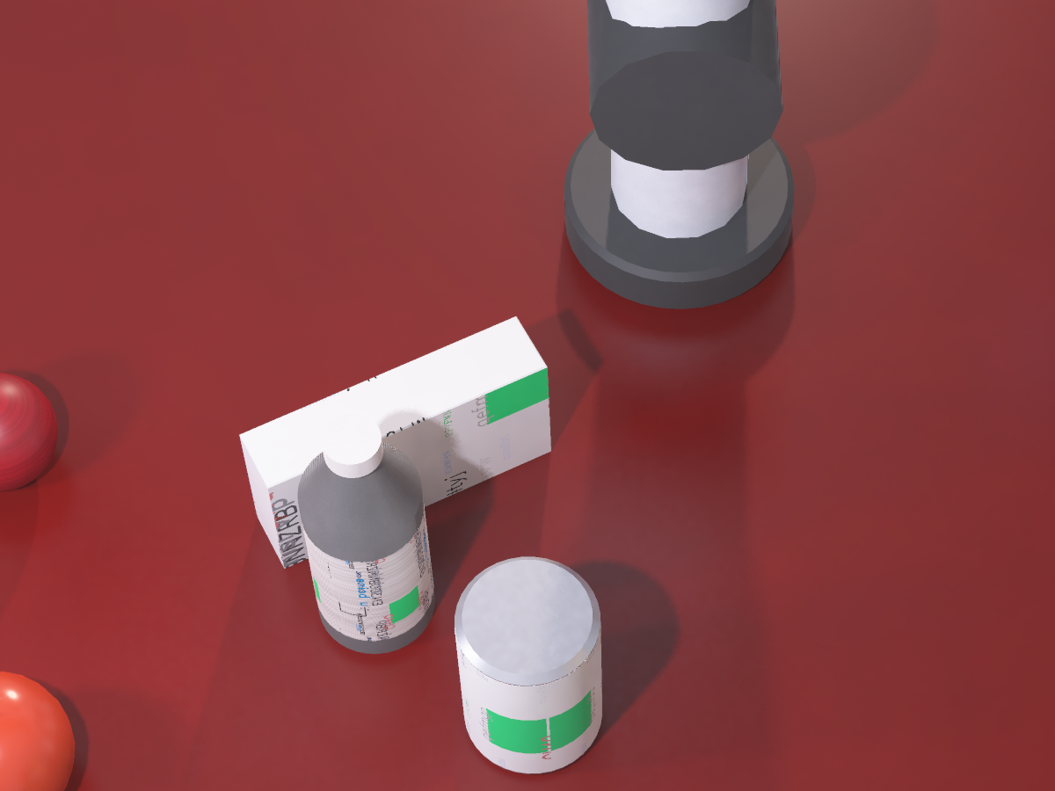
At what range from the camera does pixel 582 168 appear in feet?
5.47

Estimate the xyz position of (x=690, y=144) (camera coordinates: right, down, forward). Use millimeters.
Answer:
(89, -137, 1537)

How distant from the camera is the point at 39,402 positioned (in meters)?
1.57

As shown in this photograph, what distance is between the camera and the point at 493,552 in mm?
1566

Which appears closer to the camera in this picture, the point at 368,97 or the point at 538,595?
the point at 538,595

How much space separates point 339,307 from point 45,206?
0.650ft

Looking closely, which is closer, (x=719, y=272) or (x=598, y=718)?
(x=598, y=718)

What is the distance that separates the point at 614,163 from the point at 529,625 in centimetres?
33.0

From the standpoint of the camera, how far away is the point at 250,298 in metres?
1.67

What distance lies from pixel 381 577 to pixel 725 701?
0.20 metres

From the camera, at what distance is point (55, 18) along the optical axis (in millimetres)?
1790

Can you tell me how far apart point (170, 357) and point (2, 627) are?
0.640 feet

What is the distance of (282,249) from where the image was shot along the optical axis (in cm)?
168.5

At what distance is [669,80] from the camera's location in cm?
149.1

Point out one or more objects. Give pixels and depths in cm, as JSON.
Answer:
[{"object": "can", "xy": [530, 664], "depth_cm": 140.4}]

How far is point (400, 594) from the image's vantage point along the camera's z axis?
1489 mm

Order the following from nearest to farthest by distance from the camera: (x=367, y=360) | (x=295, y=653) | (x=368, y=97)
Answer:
(x=295, y=653) < (x=367, y=360) < (x=368, y=97)

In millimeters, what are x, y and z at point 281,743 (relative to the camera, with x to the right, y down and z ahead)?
(-132, 186, 1506)
